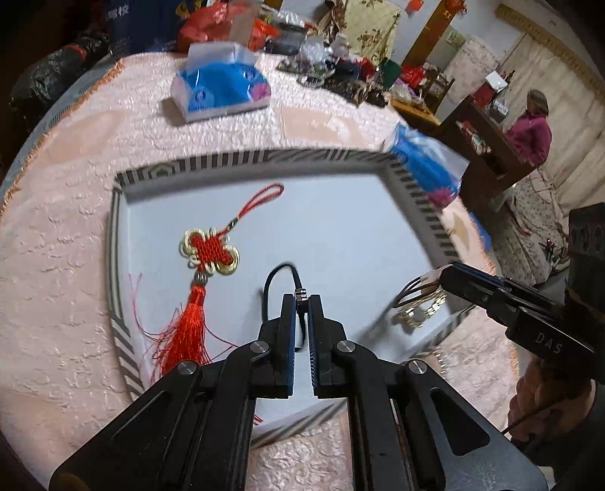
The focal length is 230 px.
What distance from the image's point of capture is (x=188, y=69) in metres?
0.219

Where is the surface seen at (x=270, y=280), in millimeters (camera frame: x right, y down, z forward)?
(-24, 27, 189)

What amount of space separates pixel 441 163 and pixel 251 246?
301 mm

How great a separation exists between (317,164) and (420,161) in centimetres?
16.4

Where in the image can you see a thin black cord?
(269, 281)

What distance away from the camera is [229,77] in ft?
0.802

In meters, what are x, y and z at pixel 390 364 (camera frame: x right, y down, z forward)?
(0.033, 0.042, 0.072)

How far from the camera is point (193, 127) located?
25.1cm

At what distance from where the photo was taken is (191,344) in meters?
0.141

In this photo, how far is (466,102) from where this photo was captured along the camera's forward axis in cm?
61.2

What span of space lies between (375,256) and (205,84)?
0.990 feet

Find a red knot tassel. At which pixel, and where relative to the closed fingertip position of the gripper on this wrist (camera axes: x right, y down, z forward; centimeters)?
(206, 260), offset (-7.3, -2.5, 4.4)

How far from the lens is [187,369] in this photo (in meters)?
0.065

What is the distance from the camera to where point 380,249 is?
0.242 meters

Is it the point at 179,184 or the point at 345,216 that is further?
the point at 345,216

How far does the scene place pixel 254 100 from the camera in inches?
11.15

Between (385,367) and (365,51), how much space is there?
3.119m

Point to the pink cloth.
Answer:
(64,241)

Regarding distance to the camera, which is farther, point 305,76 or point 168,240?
point 305,76

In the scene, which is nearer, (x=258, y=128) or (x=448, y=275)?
(x=448, y=275)

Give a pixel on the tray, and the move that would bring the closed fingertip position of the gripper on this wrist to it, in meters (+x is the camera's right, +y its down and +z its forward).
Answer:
(412, 192), offset (0.149, -0.107, 0.143)
